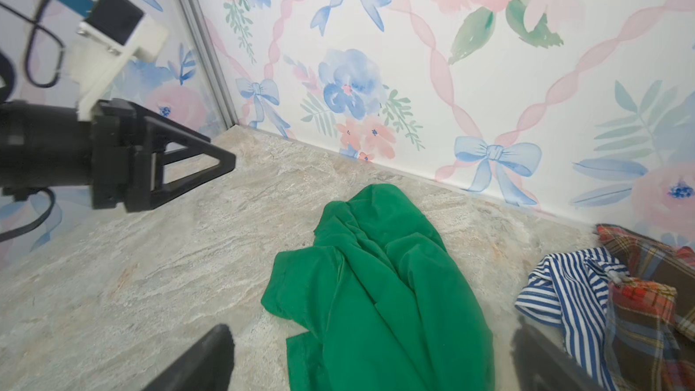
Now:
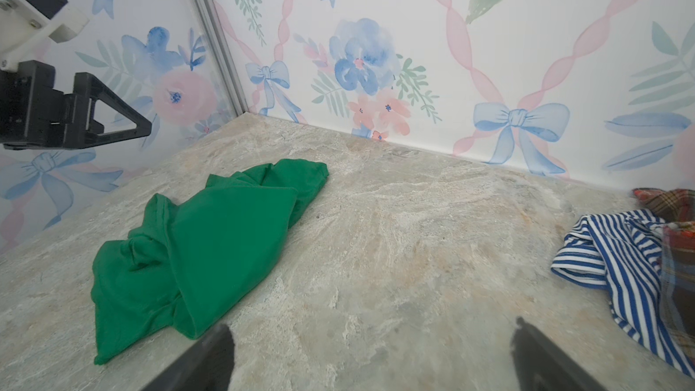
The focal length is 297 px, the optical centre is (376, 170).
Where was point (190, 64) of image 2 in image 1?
[180, 78]
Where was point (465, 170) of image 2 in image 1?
[445, 198]
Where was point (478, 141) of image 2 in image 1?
[458, 170]
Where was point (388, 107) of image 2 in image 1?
[375, 132]
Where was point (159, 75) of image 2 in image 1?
[149, 91]
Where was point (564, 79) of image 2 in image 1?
[538, 122]
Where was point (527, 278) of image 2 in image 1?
[493, 313]
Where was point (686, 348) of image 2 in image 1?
[622, 388]
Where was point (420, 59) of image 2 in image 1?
[405, 91]
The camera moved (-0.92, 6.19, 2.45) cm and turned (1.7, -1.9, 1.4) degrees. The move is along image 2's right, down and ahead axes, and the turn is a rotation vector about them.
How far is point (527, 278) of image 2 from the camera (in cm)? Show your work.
In image 1: (493, 313)
Lens distortion: small, but non-square pixels can throw off triangulation
Depth ≈ 34.8 cm
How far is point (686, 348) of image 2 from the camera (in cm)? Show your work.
In image 1: (622, 388)
Lens distortion: small, but non-square pixels can throw off triangulation
Depth ≈ 25.8 cm
